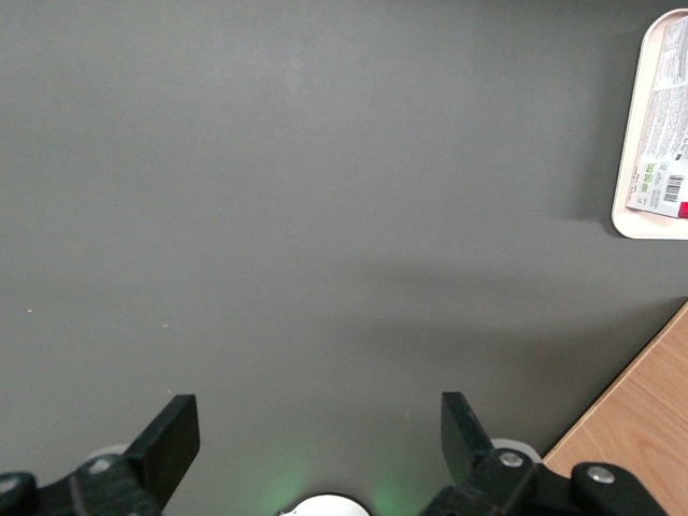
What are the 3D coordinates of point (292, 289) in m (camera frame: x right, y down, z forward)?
(-0.077, 0.037, 0.595)

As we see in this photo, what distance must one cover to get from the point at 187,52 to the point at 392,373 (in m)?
0.516

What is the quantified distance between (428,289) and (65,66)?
1.832ft

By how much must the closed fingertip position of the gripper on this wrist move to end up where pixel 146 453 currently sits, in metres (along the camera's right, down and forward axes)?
(-0.043, -0.001, -0.050)

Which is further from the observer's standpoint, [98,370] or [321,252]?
[98,370]

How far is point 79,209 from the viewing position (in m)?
0.582

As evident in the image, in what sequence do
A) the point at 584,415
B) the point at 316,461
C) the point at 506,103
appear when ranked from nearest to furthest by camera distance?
the point at 506,103
the point at 584,415
the point at 316,461

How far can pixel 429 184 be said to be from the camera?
1.787 ft

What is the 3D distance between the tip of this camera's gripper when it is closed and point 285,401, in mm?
516

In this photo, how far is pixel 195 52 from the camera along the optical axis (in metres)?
0.518

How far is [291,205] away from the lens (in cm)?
56.3

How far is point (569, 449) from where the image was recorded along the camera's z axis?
60.4 centimetres

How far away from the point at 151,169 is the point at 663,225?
2.219 ft

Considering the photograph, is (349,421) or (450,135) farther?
(349,421)

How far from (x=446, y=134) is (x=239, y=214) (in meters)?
0.293

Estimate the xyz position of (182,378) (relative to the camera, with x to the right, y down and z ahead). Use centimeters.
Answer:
(-25.7, 17.9, 64.6)

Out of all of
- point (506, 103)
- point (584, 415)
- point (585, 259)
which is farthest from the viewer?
point (584, 415)

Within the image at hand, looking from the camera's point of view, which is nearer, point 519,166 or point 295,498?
point 519,166

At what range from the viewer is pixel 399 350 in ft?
2.007

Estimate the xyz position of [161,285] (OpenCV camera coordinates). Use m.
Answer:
(-0.270, 0.032, 0.606)

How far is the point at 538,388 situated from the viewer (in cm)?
61.4

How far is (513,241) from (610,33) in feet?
0.866

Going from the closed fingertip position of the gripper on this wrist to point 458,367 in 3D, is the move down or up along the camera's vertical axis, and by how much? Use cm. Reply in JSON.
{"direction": "down", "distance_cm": 10.0}

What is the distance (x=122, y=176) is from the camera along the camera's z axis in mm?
566

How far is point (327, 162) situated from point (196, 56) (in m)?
0.209

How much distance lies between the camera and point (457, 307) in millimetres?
588

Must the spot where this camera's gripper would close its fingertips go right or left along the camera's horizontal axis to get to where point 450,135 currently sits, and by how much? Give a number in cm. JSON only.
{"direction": "right", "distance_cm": 14.4}
